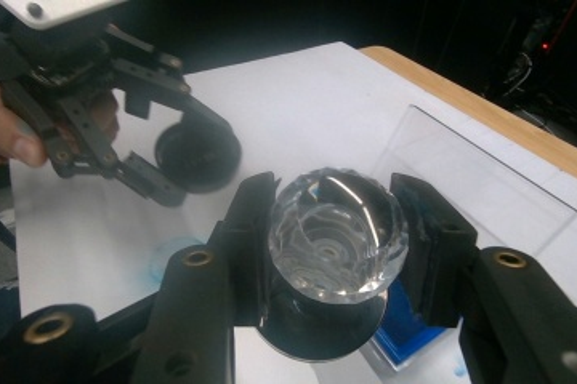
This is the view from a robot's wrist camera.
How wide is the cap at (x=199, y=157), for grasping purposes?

about 2.1 inches

